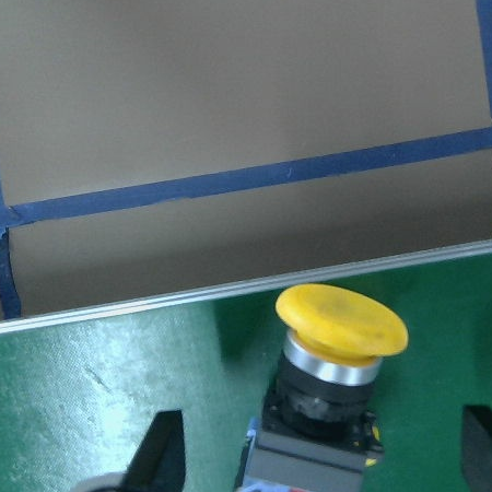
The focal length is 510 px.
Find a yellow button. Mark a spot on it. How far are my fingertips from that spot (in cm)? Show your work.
Where the fingertips would meet: pixel (319, 422), depth ≈ 16.0 cm
Yellow button: pixel (339, 324), depth ≈ 15.0 cm
Ahead = object depth − fingertip depth = 15.0 − 16.0 = -1.0 cm
Right of the fingertips ≈ 0.5 cm
Down from the fingertips ≈ -3.3 cm
Total distance = √(ahead² + right² + down²) = √((-1.0)² + 0.5² + (-3.3)²) = 3.5 cm
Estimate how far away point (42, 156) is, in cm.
24.4
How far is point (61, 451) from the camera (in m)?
0.182
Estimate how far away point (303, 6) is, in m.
0.235
